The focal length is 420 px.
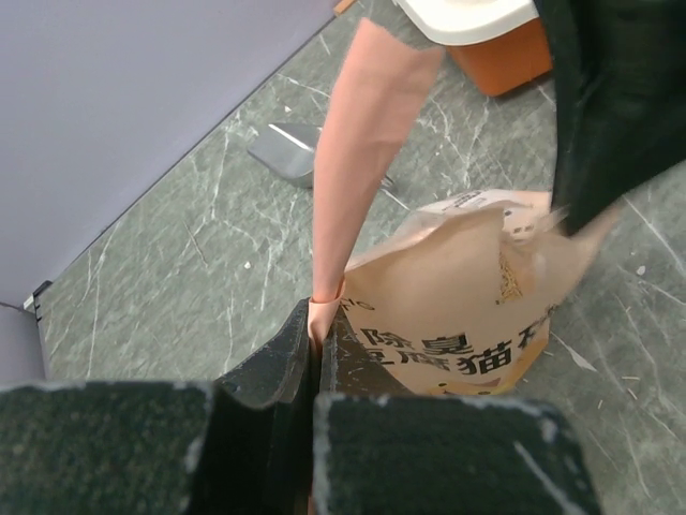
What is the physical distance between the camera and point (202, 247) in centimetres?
56.4

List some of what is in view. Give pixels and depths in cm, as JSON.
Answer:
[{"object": "paper bag", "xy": [450, 311], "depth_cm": 17.8}]

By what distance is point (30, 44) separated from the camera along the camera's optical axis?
0.512 meters

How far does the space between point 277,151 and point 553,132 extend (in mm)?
336

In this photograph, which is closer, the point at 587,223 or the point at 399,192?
the point at 587,223

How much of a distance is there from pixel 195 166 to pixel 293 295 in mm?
317

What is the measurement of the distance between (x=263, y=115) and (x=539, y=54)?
394mm

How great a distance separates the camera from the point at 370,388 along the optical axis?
7.6 centimetres

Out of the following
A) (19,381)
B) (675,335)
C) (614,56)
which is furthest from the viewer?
(19,381)

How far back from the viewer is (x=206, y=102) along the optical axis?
673 millimetres

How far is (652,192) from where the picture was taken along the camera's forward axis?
1.150ft

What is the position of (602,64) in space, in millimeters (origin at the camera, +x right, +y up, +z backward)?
(93, 70, -148)

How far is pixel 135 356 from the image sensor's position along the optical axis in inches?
20.76

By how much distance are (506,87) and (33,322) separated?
77.4cm

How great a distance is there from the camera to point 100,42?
1.799 ft

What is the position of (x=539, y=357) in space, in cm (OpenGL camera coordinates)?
(15.8, -7.8, -33.3)

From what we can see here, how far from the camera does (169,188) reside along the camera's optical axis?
658mm

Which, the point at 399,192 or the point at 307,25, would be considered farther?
the point at 307,25
